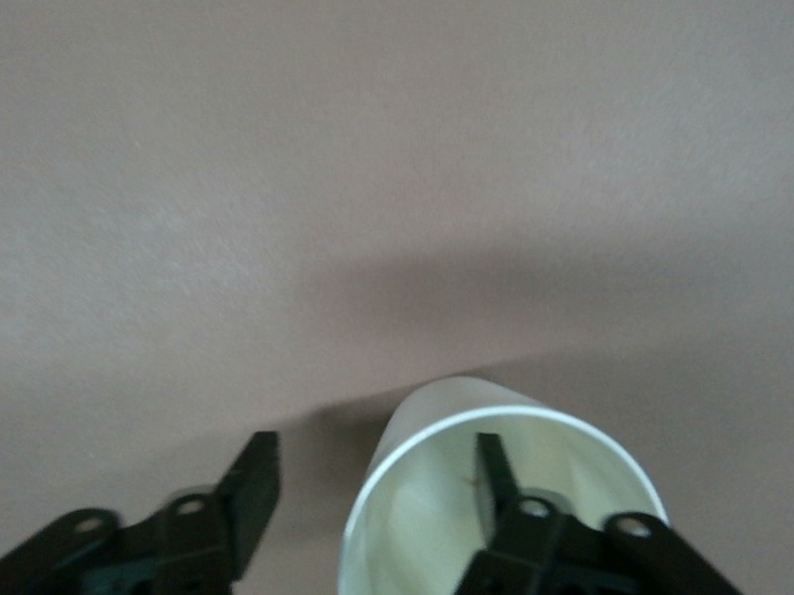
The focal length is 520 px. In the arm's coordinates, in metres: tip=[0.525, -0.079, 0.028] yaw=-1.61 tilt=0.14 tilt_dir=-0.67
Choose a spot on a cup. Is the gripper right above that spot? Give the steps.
Cup: pixel (424, 521)
Where the gripper would land: (374, 445)
Gap right in the picture ≈ 0.018 m
Gap up in the picture ≈ -0.027 m
Picture right, in the arm's axes = (cos(yaw), sin(yaw)) = (cos(-1.61), sin(-1.61)) = (-0.039, -0.999)
Picture up, in the arm's axes = (-sin(yaw), cos(yaw)) = (0.999, -0.039)
Move = gap right × picture right + gap up × picture up = 0.018 × (-0.039, -0.999) + (-0.027) × (0.999, -0.039) = (-0.028, -0.017) m
Target = tip + move = (0.525, -0.079) + (-0.028, -0.017) = (0.497, -0.096) m
Distance to move = √((-0.028)² + (-0.017)²) = 0.033 m
Lined up (within 0.02 m)? 0.033 ≥ 0.02, so no
